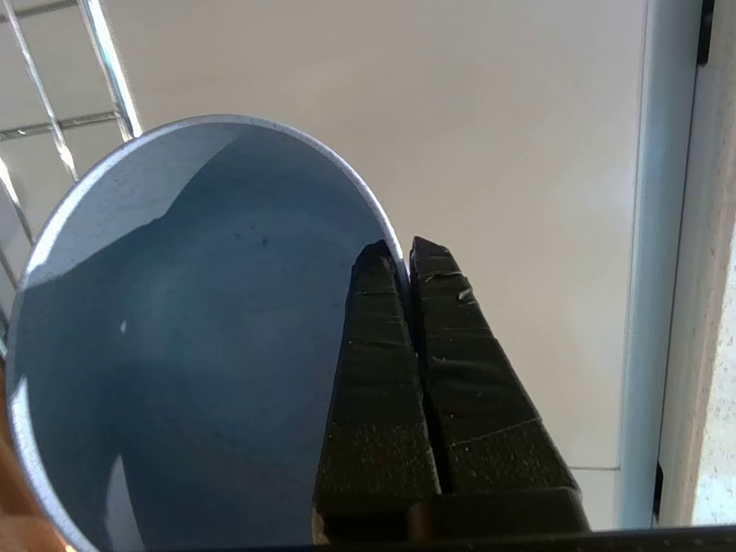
What's the camera's distance to pixel <399, 48> in cm? Format: JSON
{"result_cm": 23.0}
How far into the scene is pixel <43, 436>, counting from the camera in cm? Format: JSON
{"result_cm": 14.1}
Looking at this photo, what's the depth of pixel <185, 474> in cm? Format: JSON
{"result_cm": 15.7}
which is deeper pixel <234, 300> or pixel <369, 30>
Format: JSON
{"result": "pixel <369, 30>"}
Would you say pixel <236, 30> sits under 50 cm away from the camera? Format: JSON
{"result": true}
Distance of pixel <126, 39> from the lens in cm? Format: JSON
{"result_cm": 25.2}
How distant is pixel <369, 30> from pixel <236, 30> in cm? Format: JSON
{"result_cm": 6.5}
